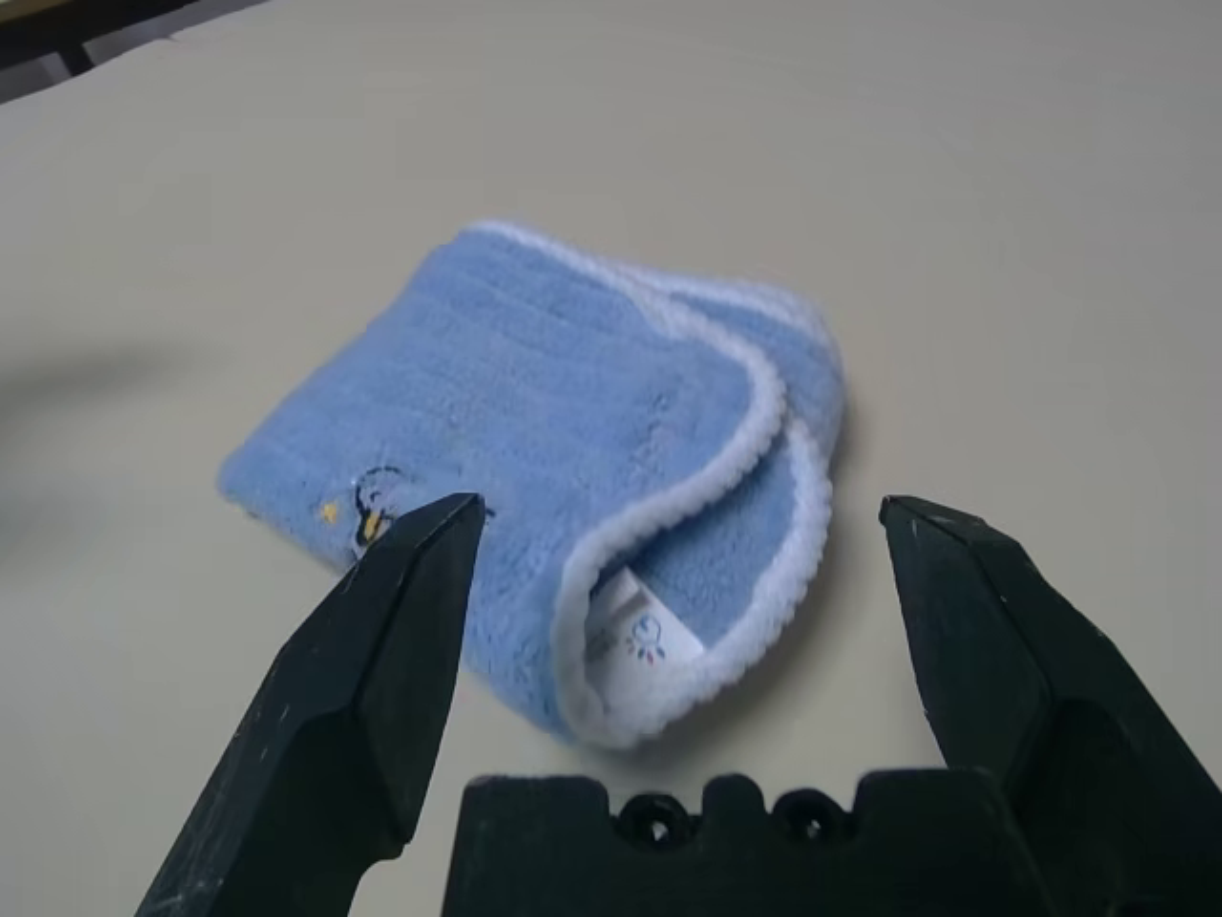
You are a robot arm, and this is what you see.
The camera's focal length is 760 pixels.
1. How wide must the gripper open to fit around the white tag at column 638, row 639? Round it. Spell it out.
Two centimetres
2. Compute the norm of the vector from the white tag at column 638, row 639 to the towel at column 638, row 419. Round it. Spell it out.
Six centimetres
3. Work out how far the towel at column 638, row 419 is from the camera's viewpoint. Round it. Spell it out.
Twenty centimetres
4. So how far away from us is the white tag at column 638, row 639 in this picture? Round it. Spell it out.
Sixteen centimetres
